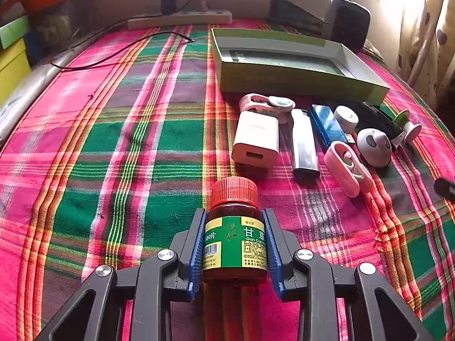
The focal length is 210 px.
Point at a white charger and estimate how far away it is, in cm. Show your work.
Location: (256, 138)
Opposite edges: (235, 135), (278, 144)
Span in the image = √((278 - 235)² + (144 - 135)²) = 44 px
True span ≈ 3.2 cm
Distance from the camera = focal length × true span / span in the image = 210 × 3.2 / 44 = 15.3 cm
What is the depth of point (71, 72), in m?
0.250
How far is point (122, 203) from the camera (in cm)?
12.8
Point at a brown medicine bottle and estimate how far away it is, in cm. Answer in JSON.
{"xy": [235, 232], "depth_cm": 9.0}
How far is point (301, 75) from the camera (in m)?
0.206
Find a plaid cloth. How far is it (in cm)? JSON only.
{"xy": [96, 150], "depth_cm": 15.5}
